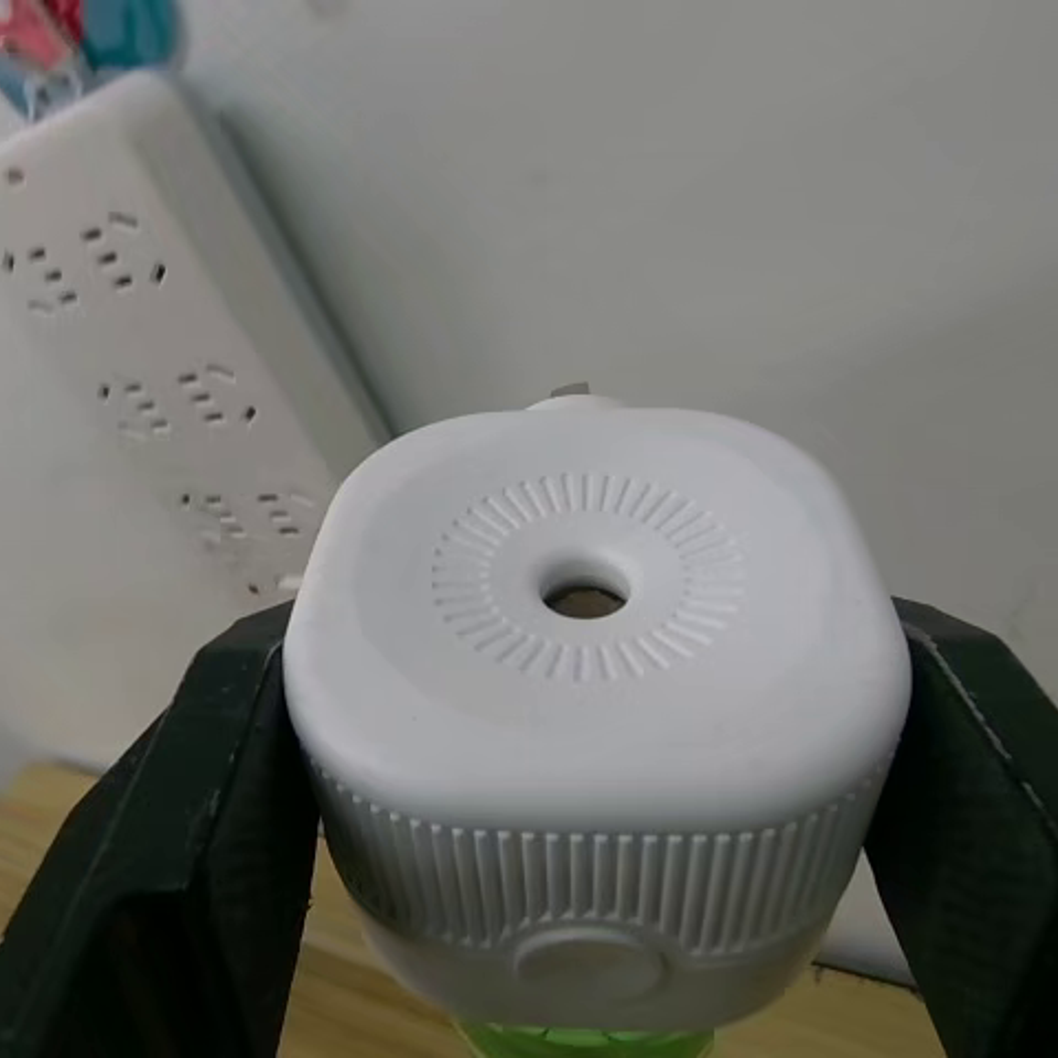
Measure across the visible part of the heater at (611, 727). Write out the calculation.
Physical size ~ 4.9 cm
Endpoints: (294, 727), (902, 727)
Size in the image = 902 - 294 = 608 px
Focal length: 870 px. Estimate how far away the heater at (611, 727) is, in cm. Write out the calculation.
Distance = focal length * physical size / size in the image = 870 * 4.9 / 608 = 7.0 cm
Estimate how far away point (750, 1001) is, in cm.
8.0
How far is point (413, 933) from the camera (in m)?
0.077
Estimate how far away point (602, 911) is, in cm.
6.9
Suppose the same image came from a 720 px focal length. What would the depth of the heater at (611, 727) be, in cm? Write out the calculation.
Distance = focal length * physical size / size in the image = 720 * 4.9 / 608 = 5.8 cm
